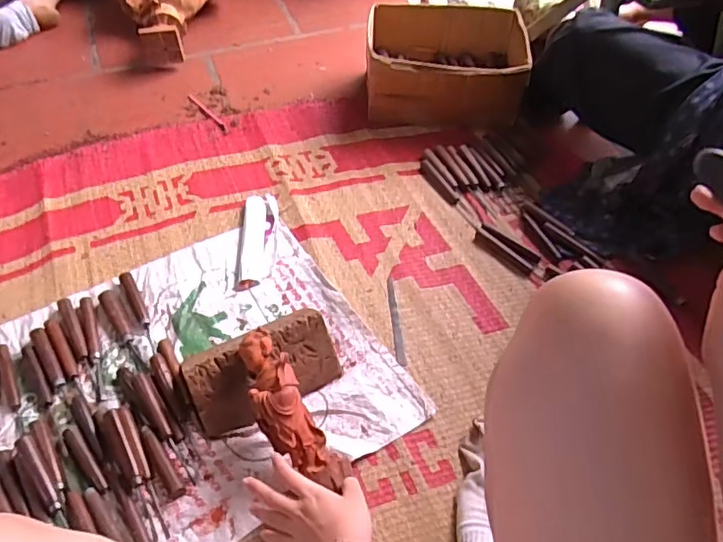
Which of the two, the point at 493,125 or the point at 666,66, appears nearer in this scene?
the point at 666,66

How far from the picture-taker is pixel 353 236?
98.4 centimetres

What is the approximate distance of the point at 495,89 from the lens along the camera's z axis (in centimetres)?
107.9

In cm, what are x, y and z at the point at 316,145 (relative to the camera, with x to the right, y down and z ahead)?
(-9.5, -26.3, 114.2)

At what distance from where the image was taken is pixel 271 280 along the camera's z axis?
0.902 meters

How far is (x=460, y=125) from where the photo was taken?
3.775 ft

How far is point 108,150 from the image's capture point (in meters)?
1.117

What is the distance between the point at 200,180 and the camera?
1.067 m

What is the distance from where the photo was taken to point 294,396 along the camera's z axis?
67.7 centimetres

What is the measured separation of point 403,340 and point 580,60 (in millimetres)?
596

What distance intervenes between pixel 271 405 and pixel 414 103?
712mm

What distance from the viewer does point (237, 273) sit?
36.10 inches

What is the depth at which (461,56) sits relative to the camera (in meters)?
1.254

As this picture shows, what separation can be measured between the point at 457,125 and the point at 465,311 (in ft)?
1.476

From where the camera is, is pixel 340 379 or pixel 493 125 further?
pixel 493 125

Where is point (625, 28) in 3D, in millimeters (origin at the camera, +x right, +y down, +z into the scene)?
(444, -407, 929)

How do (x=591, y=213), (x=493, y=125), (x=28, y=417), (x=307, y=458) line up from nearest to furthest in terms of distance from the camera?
1. (x=307, y=458)
2. (x=28, y=417)
3. (x=591, y=213)
4. (x=493, y=125)

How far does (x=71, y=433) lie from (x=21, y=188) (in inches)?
21.47

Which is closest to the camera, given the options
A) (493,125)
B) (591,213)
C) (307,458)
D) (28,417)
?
(307,458)

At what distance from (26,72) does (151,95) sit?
0.345 m

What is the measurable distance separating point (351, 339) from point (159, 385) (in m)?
0.286

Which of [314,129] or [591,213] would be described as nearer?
[591,213]

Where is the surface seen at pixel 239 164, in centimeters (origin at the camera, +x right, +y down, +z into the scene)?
(-24.7, -21.5, 109.9)
